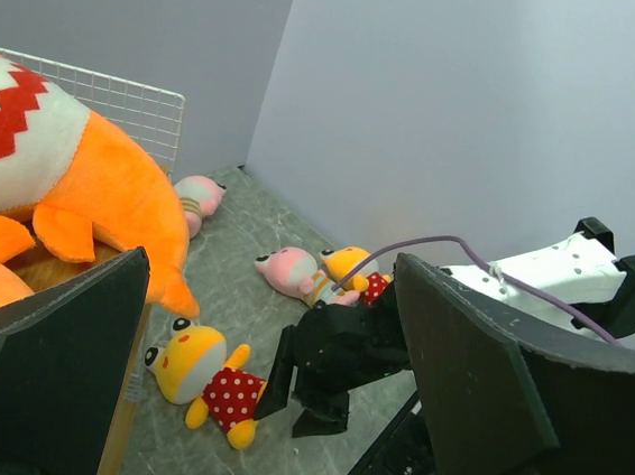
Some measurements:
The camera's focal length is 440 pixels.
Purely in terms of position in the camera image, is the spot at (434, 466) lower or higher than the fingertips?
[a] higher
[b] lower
[b] lower
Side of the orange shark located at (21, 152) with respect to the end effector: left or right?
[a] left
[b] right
[a] left
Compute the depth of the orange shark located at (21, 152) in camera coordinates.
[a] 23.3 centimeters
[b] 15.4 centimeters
[a] 23.3 centimeters
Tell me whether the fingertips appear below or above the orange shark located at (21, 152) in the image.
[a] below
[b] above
[a] below
